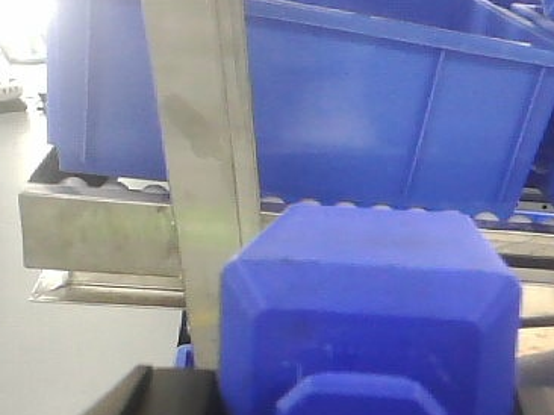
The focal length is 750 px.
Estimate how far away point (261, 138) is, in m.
0.649
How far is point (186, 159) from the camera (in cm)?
54.4
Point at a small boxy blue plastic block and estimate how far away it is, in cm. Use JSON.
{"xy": [371, 318], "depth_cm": 9.2}
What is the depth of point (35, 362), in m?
1.875
